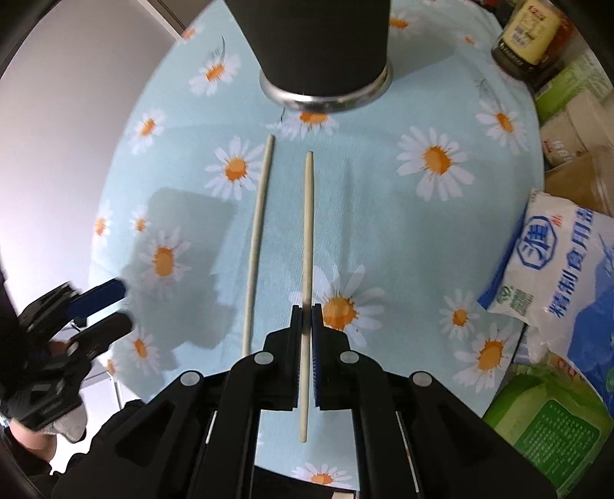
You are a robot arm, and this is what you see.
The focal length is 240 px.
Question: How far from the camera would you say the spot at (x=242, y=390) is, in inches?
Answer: Depth: 2.5 in.

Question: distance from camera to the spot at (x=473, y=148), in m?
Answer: Somewhere near 0.139 m.

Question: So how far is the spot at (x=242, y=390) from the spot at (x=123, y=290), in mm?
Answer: Around 145 mm.

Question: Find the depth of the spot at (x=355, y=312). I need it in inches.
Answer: That's 6.2 in.

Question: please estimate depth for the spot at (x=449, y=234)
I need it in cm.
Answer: I'd estimate 14.4 cm.

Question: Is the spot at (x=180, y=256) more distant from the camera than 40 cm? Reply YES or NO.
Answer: NO.

